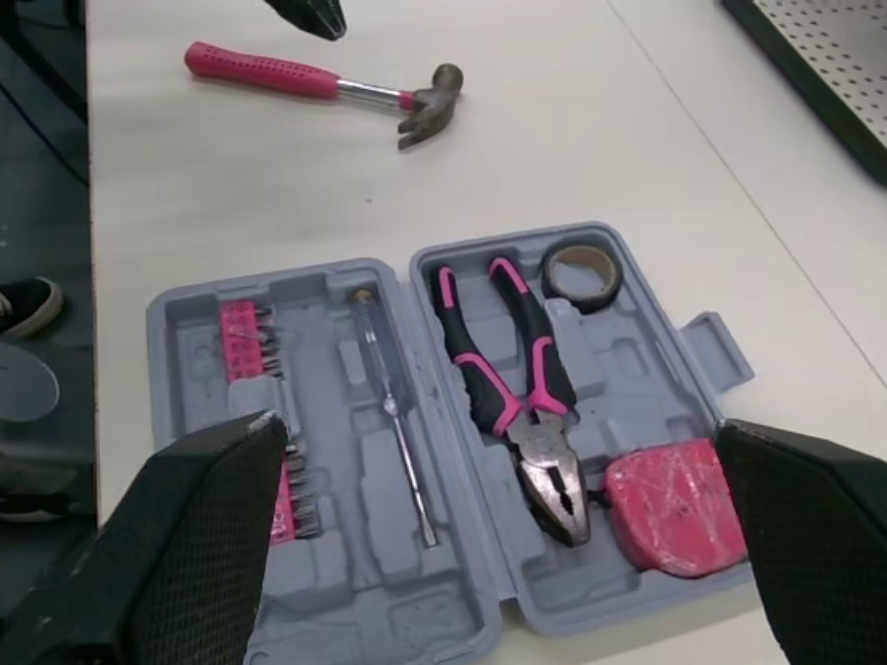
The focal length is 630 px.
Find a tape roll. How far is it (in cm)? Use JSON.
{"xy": [578, 256], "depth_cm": 34.9}
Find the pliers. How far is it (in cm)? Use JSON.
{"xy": [532, 427], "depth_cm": 28.9}
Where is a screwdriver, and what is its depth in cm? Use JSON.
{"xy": [371, 326], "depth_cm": 31.6}
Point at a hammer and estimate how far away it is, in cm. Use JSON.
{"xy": [429, 105], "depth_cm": 40.4}
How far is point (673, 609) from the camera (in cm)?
26.4
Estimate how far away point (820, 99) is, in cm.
45.0
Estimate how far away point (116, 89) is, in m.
0.42
